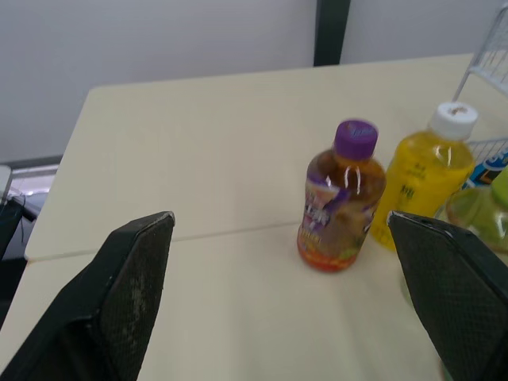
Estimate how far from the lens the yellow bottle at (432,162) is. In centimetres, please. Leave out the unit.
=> 25.0
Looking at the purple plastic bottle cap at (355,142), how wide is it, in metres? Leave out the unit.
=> 0.029
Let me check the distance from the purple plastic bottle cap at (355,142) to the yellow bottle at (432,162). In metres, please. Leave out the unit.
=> 0.081
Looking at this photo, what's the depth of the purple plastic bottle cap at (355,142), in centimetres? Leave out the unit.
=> 21.8
